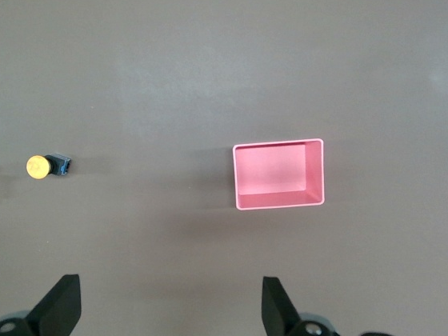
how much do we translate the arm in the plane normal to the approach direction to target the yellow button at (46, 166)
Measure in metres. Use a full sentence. Before approaching the yellow button at (46, 166), the arm must first move 0.229 m to the left and 0.028 m up.
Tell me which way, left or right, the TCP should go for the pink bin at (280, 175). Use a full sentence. The lateral correction needed for the pink bin at (280, 175) is to the right.
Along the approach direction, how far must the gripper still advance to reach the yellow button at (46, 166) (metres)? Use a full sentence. Counting only the direction the gripper points, the yellow button at (46, 166) is ahead of the jaw tips by 0.347 m.
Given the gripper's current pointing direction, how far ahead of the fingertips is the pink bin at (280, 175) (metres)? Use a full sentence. Projected onto the approach axis, the distance from the fingertips to the pink bin at (280, 175) comes to 0.408 m.
